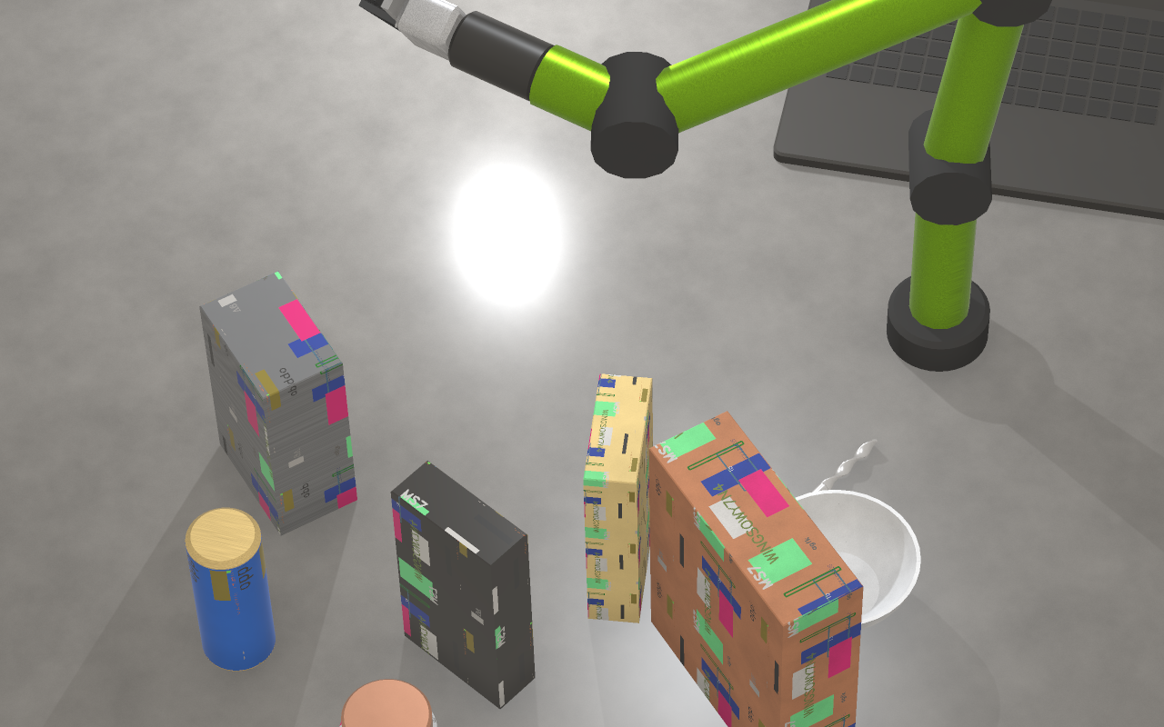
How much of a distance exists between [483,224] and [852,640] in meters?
0.584

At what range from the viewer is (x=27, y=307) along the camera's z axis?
123.27 inches

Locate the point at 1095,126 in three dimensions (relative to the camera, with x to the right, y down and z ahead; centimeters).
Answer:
(40.5, -18.7, 320.8)

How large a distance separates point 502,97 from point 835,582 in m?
0.702

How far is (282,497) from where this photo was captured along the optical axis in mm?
2957

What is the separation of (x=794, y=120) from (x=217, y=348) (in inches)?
21.83

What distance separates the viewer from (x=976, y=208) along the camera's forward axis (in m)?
2.930

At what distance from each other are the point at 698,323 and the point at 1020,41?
382mm

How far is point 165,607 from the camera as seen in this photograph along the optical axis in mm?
2953

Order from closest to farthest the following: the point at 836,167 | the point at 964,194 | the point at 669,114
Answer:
the point at 669,114 < the point at 964,194 < the point at 836,167

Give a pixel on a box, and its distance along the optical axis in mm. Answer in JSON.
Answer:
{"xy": [618, 498], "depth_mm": 2818}

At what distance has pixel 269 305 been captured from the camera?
2914mm

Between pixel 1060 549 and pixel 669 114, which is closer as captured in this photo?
pixel 669 114

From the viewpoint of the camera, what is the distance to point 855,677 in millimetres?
2781

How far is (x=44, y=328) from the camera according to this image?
3.118 meters

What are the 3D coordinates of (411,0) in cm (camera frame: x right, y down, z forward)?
(-11.6, -24.8, 277.4)

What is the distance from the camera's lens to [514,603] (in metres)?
2.814

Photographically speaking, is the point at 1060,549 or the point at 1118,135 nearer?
the point at 1060,549
